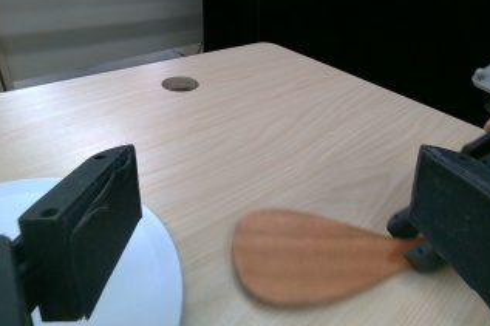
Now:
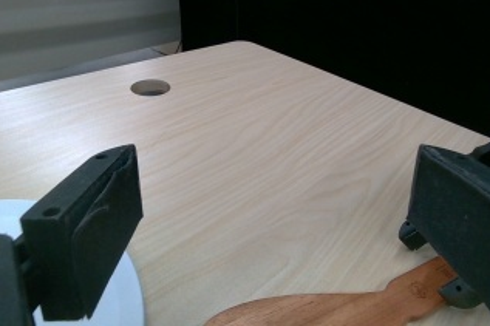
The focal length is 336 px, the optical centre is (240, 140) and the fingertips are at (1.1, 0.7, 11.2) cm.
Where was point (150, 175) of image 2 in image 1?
[181, 163]
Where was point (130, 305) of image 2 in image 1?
[170, 272]
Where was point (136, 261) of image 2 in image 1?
[174, 237]
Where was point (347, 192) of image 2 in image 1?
[367, 185]
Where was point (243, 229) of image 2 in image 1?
[269, 214]
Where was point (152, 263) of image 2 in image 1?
[187, 239]
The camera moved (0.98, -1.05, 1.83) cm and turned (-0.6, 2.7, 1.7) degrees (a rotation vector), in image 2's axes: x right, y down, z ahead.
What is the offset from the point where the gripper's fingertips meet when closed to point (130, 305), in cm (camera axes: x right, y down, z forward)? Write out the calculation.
Same point in image 1: (170, 272)
Lens distortion: small
Without the rotation = (170, 272) rotated by (0.6, -2.7, -1.7) degrees = (158, 272)
Parallax in y = 272 - 305 = -33 px
Pixels from centre = 272 - 140 = 132 px
Depth = (focal length × move down - pixels from centre × move ahead) / parallax = (336 × (-1.05) - 132 × 1.83) / (-33) = (-352.8 - 241.56) / (-33) = -594.36 / (-33) = 18.0 cm
Right of the camera = (x - centre x) × depth / focal length = (130 - 240) × 18.0 / 336 = -5.9 cm
Down from the camera = (y - centre y) × depth / focal length = (305 - 140) × 18.0 / 336 = 8.8 cm
From the fingertips = (right, down, depth) - fingertips = (-5.9, 8.8, 18.0) - (1.1, 0.7, 11.2) = (-7.0, 8.1, 6.8) cm
If I closed now, would that point be between the fingertips? no
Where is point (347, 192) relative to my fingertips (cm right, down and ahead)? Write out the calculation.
Same point in image 1: (367, 185)
Lens distortion: small
Without the rotation = (367, 185) rotated by (0.6, -2.7, -1.7) degrees = (350, 177)
Parallax in y = 177 - 192 = -15 px
Pixels from centre = 177 - 140 = 37 px
Depth = (focal length × move down - pixels from centre × move ahead) / parallax = (336 × (-1.05) - 37 × 1.83) / (-15) = (-352.8 - 67.71) / (-15) = -420.51 / (-15) = 28.0 cm
Right of the camera = (x - centre x) × depth / focal length = (347 - 240) × 28.0 / 336 = 8.9 cm
Down from the camera = (y - centre y) × depth / focal length = (192 - 140) × 28.0 / 336 = 4.3 cm
From the fingertips = (right, down, depth) - fingertips = (8.9, 4.3, 28.0) - (1.1, 0.7, 11.2) = (7.8, 3.6, 16.8) cm
If I closed now, would that point be between the fingertips? no
